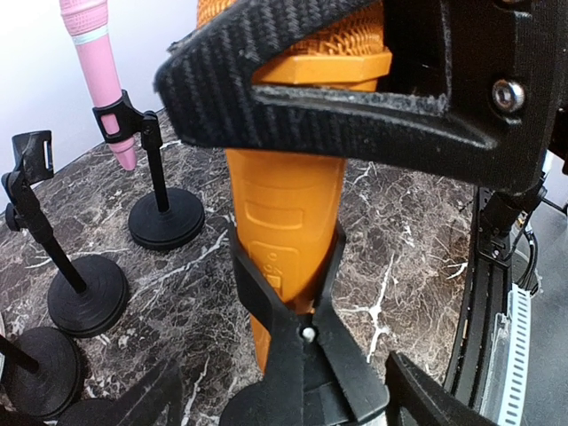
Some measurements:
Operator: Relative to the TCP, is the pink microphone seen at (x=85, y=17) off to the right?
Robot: No.
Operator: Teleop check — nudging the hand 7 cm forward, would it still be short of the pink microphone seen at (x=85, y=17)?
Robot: Yes.
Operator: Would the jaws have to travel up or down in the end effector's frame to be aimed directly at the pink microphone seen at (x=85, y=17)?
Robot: Up.
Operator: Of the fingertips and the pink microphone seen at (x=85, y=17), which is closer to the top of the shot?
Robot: The pink microphone seen at (x=85, y=17).
